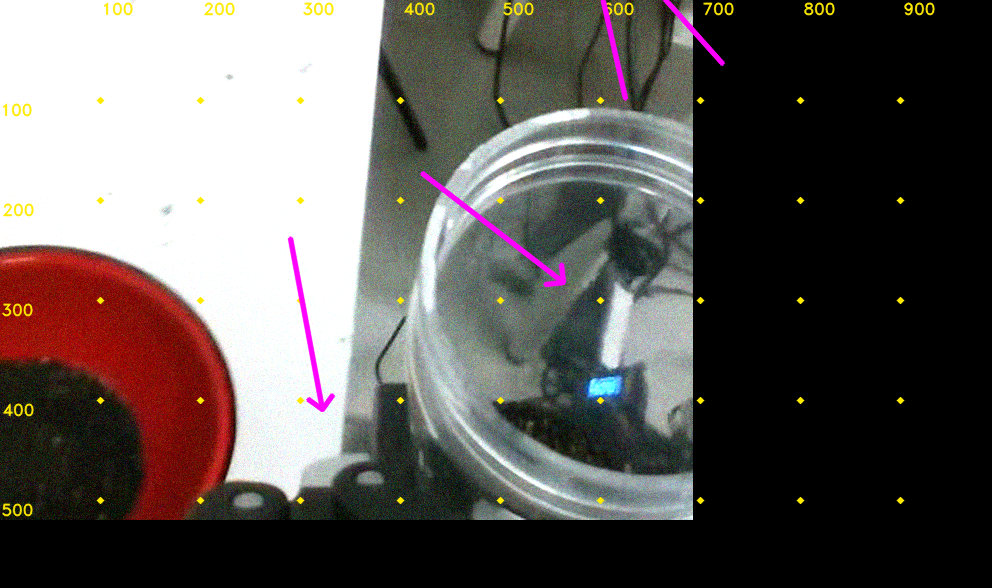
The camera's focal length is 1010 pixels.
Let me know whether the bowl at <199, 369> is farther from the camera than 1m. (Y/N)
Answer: N
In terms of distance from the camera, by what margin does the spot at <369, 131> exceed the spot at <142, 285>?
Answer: about 0.149m
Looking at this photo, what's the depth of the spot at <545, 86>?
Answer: about 1.383m
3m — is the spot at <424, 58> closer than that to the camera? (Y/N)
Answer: Y
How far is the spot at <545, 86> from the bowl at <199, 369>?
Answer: about 1.032m
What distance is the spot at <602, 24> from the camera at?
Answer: about 1.466m
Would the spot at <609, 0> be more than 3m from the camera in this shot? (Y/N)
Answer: N
